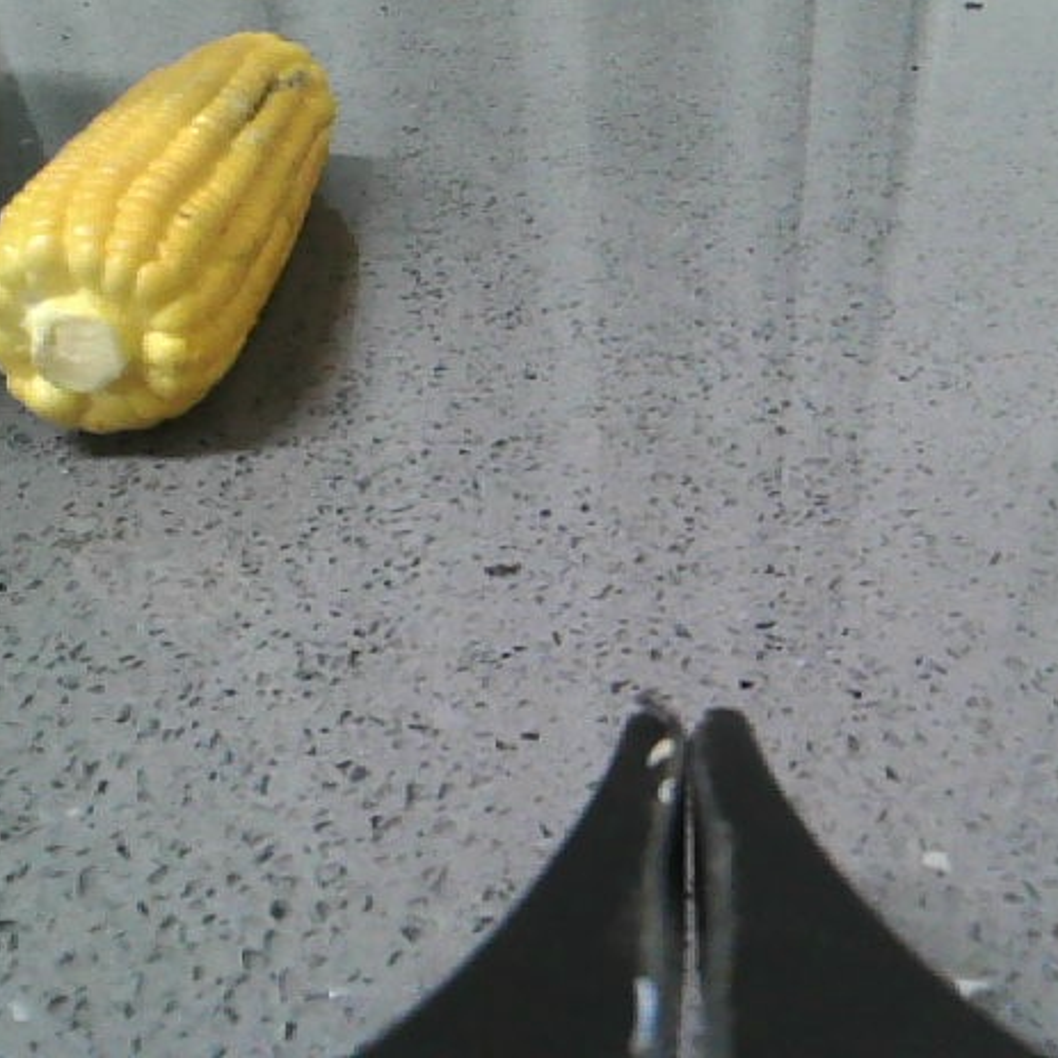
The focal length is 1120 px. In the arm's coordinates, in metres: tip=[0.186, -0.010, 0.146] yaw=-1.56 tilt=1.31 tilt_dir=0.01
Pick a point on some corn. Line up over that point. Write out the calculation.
Corn: at (154, 222)
Going straight down, the gripper lands at: (693, 987)
Offset right in the image ≈ -0.095 m
Offset up in the image ≈ 0.121 m
Image right, in the arm's axes = (cos(yaw), sin(yaw)) = (cos(-1.56), sin(-1.56)) = (0.011, -1.000)
Image up, in the arm's axes = (-sin(yaw), cos(yaw)) = (1.000, 0.011)
Move = offset right × image right + offset up × image up = -0.095 × (0.011, -1.000) + 0.121 × (1.000, 0.011) = (0.120, 0.096) m
Target = tip + move = (0.186, -0.010) + (0.120, 0.096) = (0.306, 0.086) m
Length of the move = √(0.120² + 0.096²) = 0.154 m
Lined up before moving (within 0.02 m)? 0.154 ≥ 0.02, so no
